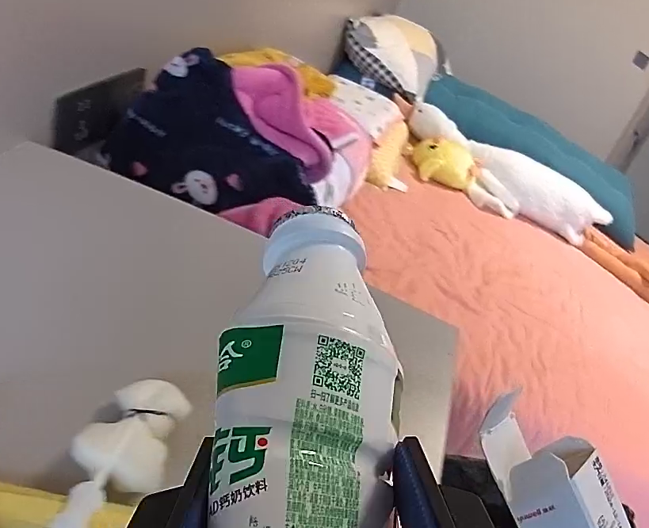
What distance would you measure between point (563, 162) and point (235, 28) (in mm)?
1369

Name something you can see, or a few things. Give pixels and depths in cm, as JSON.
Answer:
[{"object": "white wad", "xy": [129, 441], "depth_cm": 21.9}, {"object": "white drink bottle", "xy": [303, 489], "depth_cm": 8.8}, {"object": "tabletop", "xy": [10, 283], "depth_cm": 30.3}, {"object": "bed", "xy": [589, 346], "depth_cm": 105.6}, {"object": "yellow wrapper", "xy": [10, 513], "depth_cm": 17.3}]

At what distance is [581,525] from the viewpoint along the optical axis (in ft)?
0.377

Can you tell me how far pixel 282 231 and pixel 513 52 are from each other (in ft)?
9.423

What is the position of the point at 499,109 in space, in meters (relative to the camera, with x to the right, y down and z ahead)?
(0.712, -0.657, 1.860)

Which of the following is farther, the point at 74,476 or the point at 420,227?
the point at 420,227

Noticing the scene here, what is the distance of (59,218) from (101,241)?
50mm

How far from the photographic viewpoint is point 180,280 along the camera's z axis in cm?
36.3

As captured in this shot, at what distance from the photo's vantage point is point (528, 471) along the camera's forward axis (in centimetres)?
13.0

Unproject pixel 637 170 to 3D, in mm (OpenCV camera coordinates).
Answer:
(2666, -913, 3538)

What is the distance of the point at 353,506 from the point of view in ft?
0.297

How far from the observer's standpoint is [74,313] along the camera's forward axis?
30.3 centimetres

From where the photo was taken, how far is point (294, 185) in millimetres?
569

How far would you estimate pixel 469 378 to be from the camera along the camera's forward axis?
838mm

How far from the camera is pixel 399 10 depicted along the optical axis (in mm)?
2531

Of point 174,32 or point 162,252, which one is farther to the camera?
point 174,32

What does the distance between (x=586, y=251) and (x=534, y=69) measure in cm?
152.1

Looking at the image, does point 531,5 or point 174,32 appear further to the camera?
point 531,5
